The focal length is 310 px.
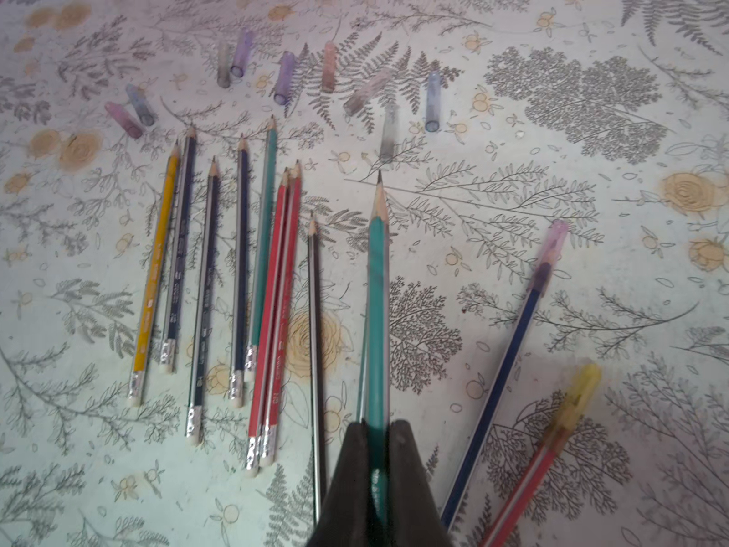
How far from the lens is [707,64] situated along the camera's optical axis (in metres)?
0.212

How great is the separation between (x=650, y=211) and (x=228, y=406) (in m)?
0.282

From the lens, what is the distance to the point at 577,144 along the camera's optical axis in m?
0.206

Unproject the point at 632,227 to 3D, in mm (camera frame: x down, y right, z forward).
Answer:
(-27, 166, 183)

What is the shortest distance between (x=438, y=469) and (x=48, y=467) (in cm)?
22.5

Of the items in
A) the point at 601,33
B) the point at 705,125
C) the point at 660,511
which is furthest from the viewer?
the point at 601,33

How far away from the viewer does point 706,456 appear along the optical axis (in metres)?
0.143

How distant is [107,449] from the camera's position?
187 mm

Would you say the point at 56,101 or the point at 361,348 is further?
the point at 56,101

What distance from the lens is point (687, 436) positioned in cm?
14.6

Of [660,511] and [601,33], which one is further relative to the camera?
[601,33]

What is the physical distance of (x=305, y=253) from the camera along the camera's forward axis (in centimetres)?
20.8

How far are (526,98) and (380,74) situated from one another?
11.6 cm

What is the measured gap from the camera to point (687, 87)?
8.19 inches

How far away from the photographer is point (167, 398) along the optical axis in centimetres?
19.1

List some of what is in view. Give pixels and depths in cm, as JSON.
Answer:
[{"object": "red pencil", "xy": [526, 483], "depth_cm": 15.0}, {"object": "yellow cap", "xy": [581, 389], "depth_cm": 15.5}, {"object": "floral table", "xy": [654, 332], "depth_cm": 16.3}, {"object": "green pencil", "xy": [376, 294], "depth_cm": 9.1}, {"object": "blue pencil", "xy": [508, 359], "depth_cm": 16.7}, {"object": "pink cap", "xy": [553, 241], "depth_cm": 18.2}]

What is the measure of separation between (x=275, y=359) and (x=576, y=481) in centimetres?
16.7

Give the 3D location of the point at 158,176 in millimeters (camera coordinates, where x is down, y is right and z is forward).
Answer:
(-72, -162, 248)
